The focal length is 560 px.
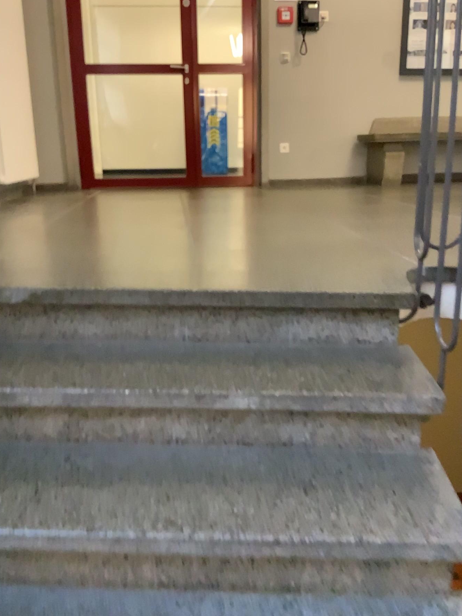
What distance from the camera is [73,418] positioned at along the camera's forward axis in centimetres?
144

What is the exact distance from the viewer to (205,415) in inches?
55.7

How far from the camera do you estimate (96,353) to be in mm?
1572

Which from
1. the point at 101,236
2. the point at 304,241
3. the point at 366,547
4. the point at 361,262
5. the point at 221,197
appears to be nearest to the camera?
the point at 366,547

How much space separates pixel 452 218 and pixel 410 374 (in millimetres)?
397

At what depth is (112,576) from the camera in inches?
47.1

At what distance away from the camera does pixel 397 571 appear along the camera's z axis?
3.81ft

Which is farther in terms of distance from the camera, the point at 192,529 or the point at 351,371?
the point at 351,371

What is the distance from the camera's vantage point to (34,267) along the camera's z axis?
6.00 ft

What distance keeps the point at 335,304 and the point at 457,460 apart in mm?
502

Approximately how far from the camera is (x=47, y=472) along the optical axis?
1.31 metres

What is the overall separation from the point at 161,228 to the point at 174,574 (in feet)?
5.71

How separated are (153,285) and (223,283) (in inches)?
7.9

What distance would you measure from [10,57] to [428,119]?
12.2 ft

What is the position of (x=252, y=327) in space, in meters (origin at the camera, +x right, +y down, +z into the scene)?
(0.06, 0.06, 1.66)

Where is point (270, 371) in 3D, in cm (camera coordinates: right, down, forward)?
(10, 16, 145)

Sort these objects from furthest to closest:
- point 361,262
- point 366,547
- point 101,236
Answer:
point 101,236
point 361,262
point 366,547

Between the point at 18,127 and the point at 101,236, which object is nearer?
the point at 101,236

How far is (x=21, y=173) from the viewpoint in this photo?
4.24m

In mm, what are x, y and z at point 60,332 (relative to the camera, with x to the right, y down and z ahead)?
(-512, 74, 1686)

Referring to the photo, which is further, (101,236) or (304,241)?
(101,236)

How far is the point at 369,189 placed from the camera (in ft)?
14.2

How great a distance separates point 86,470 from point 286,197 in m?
3.11
